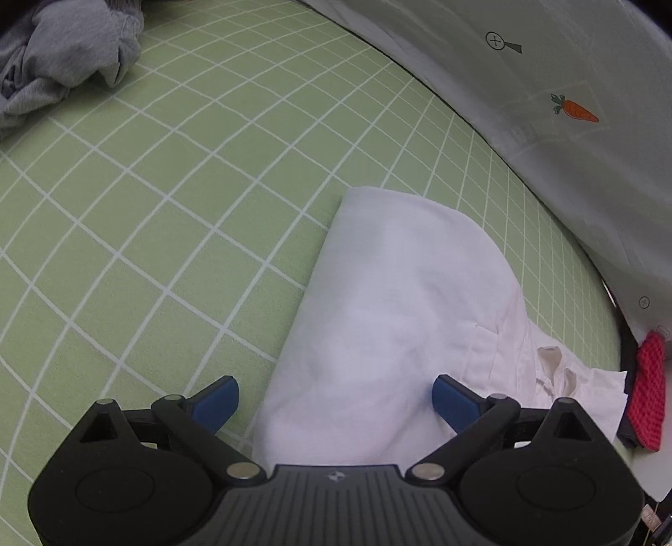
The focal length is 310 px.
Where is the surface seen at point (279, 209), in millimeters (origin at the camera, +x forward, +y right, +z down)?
(194, -37, -61)

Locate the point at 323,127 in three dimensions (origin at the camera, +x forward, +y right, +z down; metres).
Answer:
(0.232, -0.011, -0.149)

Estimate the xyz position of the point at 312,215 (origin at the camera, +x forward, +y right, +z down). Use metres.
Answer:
(0.203, -0.016, -0.060)

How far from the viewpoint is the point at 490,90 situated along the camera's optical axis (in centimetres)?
31.5

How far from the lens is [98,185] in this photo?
142mm

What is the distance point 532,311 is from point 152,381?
1.170 feet

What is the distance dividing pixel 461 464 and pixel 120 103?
29.1 cm

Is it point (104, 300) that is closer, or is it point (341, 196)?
point (104, 300)

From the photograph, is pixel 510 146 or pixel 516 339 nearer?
pixel 516 339

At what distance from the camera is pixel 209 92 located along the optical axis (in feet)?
0.637

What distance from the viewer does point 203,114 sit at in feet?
0.612

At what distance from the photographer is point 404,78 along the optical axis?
32.8cm

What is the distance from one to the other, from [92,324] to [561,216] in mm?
591

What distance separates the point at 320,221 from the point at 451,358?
12.4 cm

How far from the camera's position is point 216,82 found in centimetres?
20.0

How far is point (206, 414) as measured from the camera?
0.099 metres

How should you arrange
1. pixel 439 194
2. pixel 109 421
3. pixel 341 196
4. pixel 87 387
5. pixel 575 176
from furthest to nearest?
pixel 575 176, pixel 439 194, pixel 341 196, pixel 87 387, pixel 109 421

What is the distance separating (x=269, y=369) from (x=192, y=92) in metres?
0.222

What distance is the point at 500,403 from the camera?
0.290 ft

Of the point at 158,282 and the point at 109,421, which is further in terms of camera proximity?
the point at 158,282

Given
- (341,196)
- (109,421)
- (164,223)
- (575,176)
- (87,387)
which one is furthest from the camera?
(575,176)

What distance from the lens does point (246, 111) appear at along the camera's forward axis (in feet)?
0.667

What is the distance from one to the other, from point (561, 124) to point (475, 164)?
164 mm
